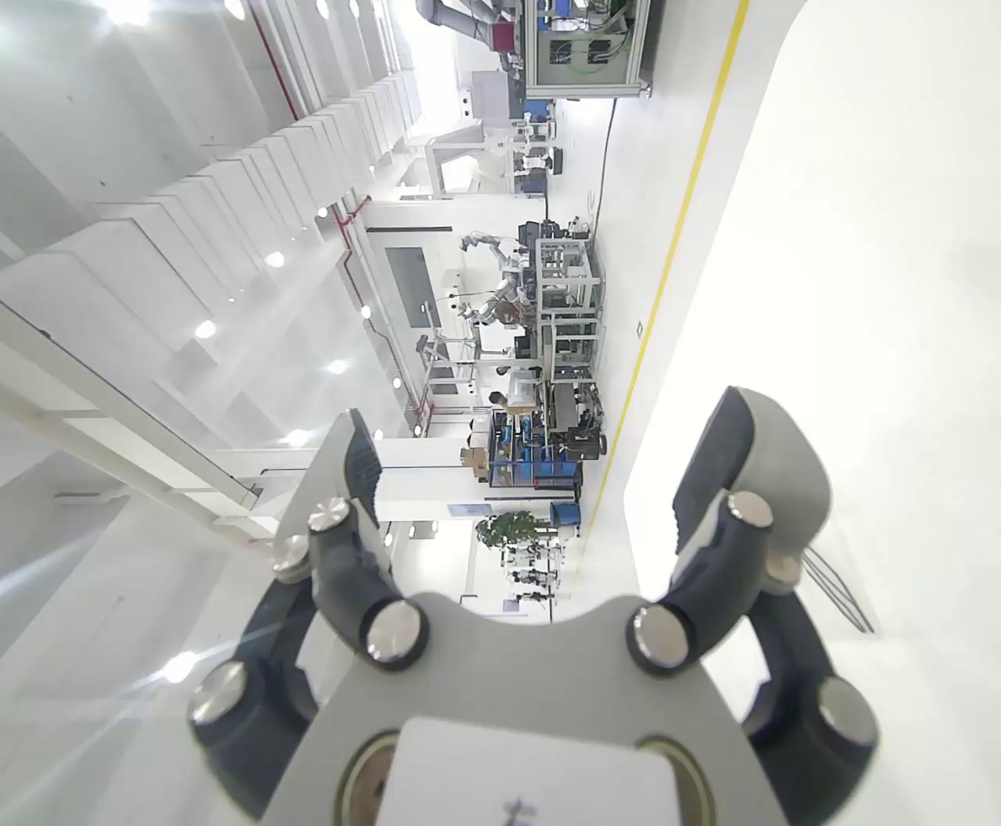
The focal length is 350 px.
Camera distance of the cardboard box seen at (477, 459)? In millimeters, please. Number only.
5578
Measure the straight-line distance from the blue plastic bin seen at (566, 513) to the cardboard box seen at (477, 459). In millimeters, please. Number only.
1670
